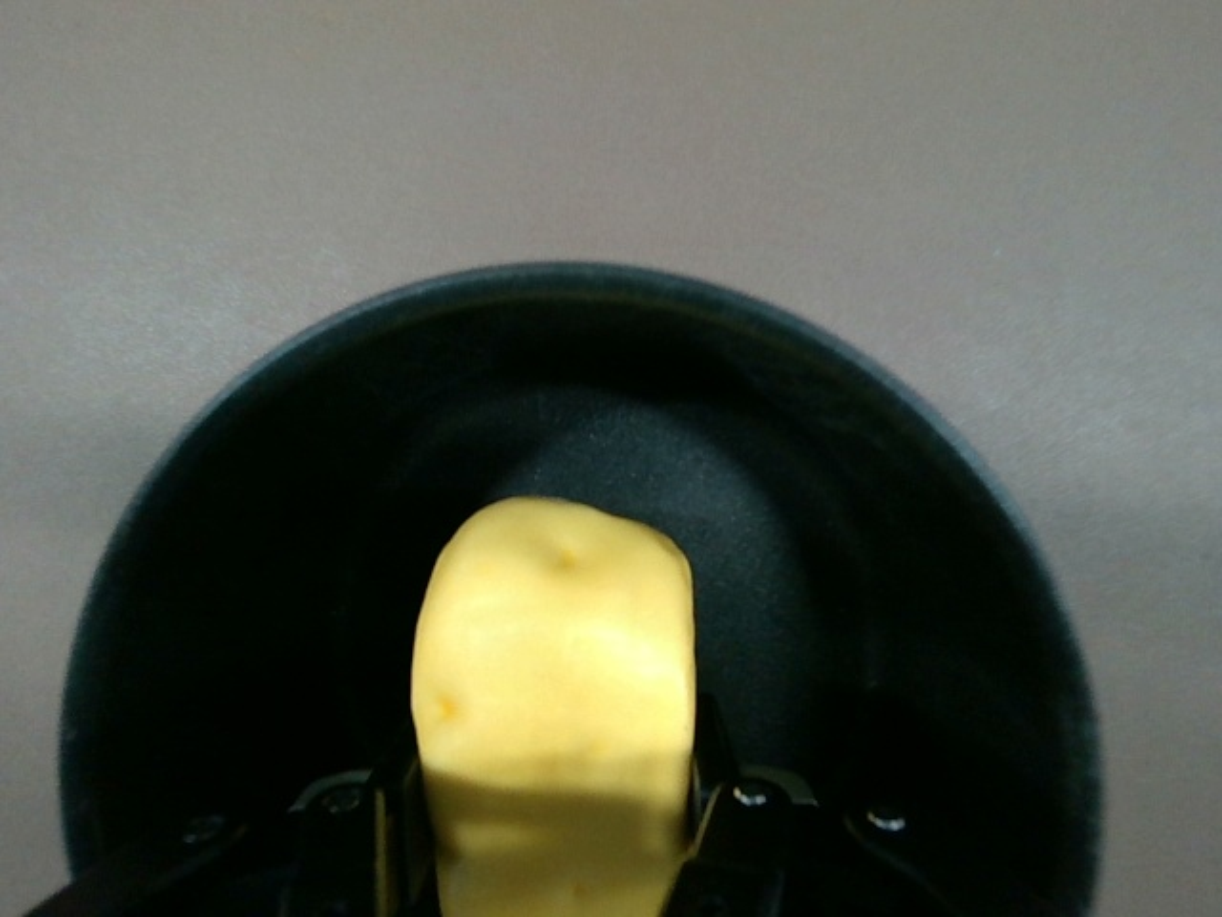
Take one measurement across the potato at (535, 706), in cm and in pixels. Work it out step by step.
Real size ≈ 4.9 cm
Edges: (413, 706), (694, 706)
Size in pixels = 694 - 413 = 281 px
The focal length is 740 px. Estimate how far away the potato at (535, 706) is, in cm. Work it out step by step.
Depth = focal length * real size / size in pixels = 740 * 4.9 / 281 = 12.9 cm
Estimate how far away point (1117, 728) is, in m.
0.195
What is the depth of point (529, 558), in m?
0.133
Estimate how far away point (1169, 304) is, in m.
0.192
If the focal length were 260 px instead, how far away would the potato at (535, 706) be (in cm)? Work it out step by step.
Depth = focal length * real size / size in pixels = 260 * 4.9 / 281 = 4.5 cm
